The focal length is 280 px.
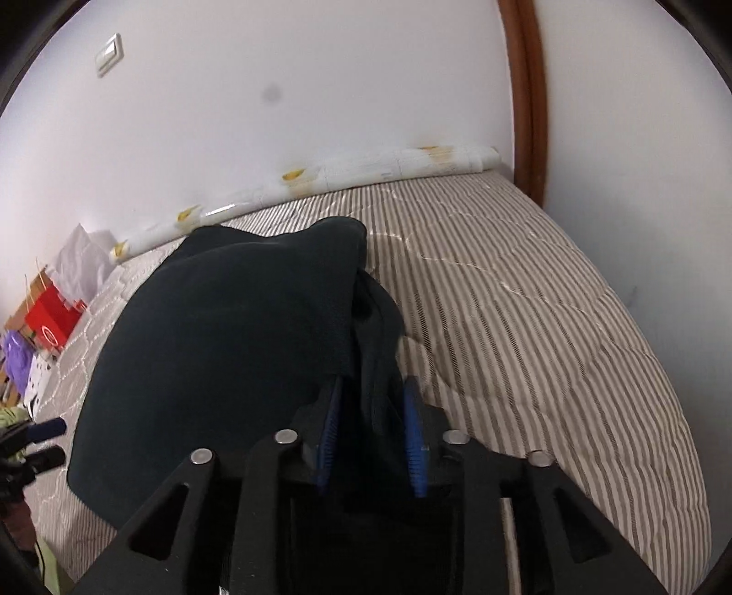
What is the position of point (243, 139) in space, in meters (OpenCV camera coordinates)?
(-0.237, -0.318, 0.429)

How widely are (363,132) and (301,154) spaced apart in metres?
0.12

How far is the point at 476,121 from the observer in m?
0.42

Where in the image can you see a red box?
(50, 320)

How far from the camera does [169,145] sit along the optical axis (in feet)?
1.33

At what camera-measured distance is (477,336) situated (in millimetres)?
210

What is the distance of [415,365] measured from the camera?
0.20m

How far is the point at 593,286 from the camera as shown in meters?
0.22

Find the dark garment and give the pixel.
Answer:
(219, 330)

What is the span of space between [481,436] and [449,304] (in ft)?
0.39

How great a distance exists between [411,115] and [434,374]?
45.3 cm

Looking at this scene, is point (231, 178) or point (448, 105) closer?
point (448, 105)

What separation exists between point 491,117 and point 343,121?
0.919 feet

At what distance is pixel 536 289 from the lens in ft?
0.76

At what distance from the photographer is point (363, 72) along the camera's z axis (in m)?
0.36

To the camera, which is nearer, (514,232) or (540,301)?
(540,301)

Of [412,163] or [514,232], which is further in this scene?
[412,163]

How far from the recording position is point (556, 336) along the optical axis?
7.59 inches

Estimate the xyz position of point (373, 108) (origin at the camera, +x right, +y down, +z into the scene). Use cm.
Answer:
(0.8, -35.1, 41.0)

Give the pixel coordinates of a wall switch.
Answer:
(109, 53)
